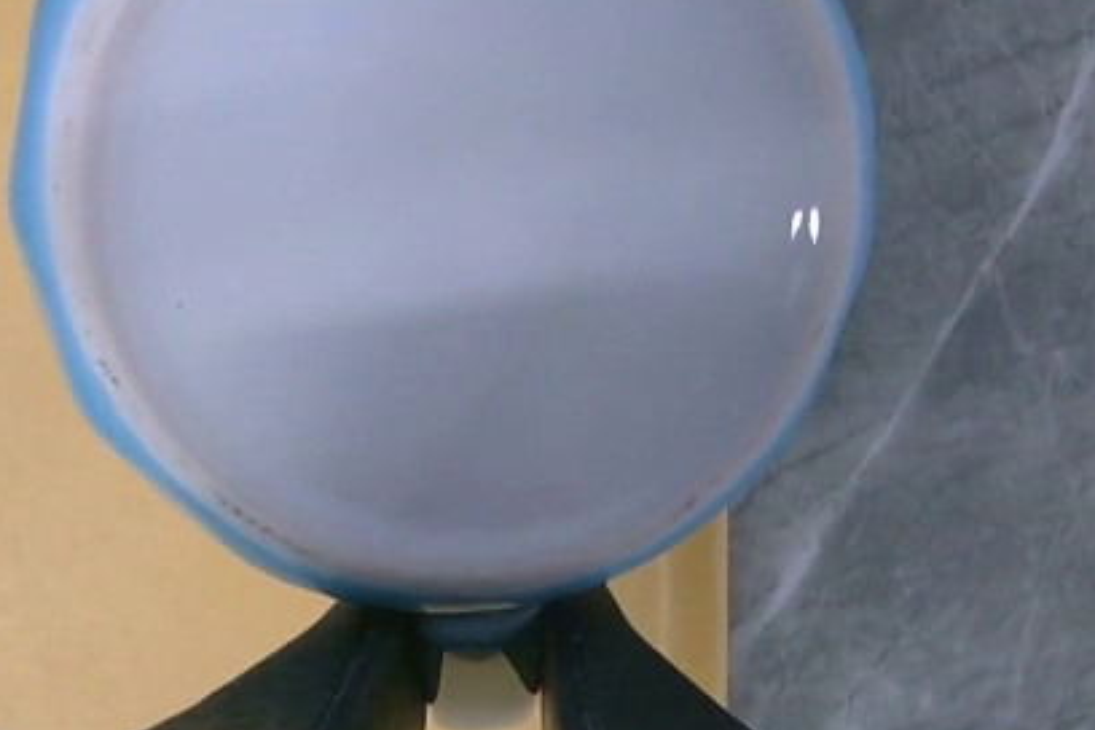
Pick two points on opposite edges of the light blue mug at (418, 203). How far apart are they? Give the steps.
Actual span ~ 7.7 cm
Edge pixels: (12, 203), (870, 203)
Span in the image = 870 - 12 = 858 px
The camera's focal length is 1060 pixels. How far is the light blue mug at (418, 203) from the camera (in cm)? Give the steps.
Depth = focal length * actual span / span in the image = 1060 * 7.7 / 858 = 9.5 cm
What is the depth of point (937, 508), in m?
0.215
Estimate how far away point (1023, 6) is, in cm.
19.0
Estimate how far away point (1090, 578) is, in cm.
22.7
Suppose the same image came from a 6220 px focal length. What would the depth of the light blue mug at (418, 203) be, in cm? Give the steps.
Depth = focal length * actual span / span in the image = 6220 * 7.7 / 858 = 55.8 cm
